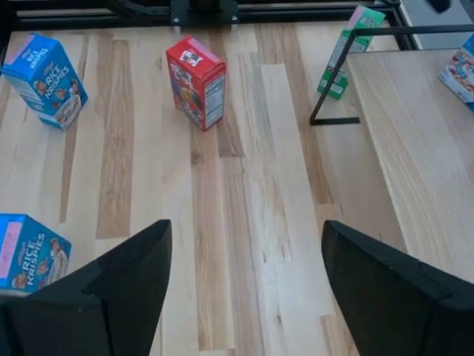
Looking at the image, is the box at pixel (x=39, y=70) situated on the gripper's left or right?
Left

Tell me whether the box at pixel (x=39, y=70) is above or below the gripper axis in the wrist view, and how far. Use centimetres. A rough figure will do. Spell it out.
Four centimetres up

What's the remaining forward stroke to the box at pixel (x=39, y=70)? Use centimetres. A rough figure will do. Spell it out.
Thirty-four centimetres

